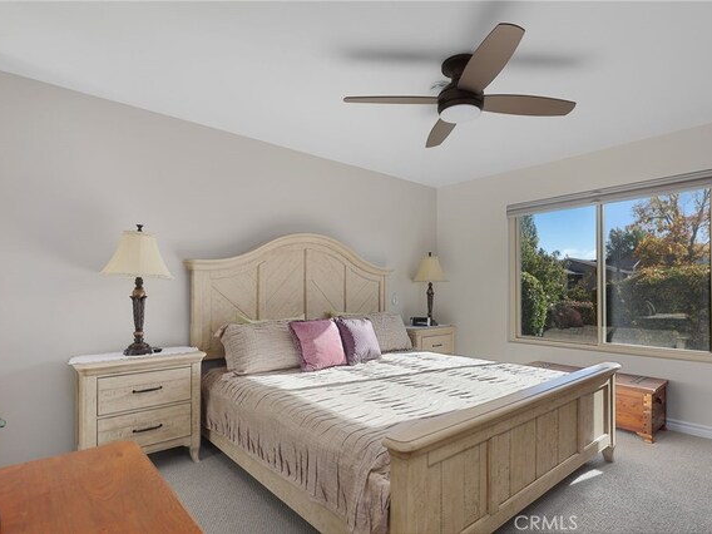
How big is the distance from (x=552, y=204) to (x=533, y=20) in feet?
8.41

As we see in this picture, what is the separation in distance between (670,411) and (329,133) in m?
3.71

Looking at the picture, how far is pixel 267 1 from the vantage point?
1955 millimetres

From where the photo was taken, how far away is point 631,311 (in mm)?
3735

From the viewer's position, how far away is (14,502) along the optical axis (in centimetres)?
115

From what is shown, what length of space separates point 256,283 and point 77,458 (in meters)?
2.20

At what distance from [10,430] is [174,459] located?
3.21ft

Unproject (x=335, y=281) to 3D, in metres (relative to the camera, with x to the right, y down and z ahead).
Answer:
(-0.20, 0.14, 4.08)

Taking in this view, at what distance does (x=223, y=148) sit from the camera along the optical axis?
3.54m

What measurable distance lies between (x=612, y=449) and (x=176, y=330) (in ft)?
10.7

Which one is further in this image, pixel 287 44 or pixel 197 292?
pixel 197 292

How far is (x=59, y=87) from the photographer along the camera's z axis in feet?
9.33

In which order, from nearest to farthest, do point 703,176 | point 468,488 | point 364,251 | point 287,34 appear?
1. point 468,488
2. point 287,34
3. point 703,176
4. point 364,251

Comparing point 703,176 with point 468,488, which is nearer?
point 468,488

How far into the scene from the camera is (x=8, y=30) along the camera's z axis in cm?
225

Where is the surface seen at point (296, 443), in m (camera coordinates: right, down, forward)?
(-0.28, 0.85, 2.00)

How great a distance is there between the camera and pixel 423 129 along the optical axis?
3458mm

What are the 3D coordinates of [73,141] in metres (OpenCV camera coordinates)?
(-1.92, -0.86, 2.89)

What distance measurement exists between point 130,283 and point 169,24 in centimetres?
178

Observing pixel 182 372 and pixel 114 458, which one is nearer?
pixel 114 458

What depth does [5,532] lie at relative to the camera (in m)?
1.02

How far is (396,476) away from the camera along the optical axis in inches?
57.8

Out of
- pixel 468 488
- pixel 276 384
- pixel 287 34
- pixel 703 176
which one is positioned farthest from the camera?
pixel 703 176
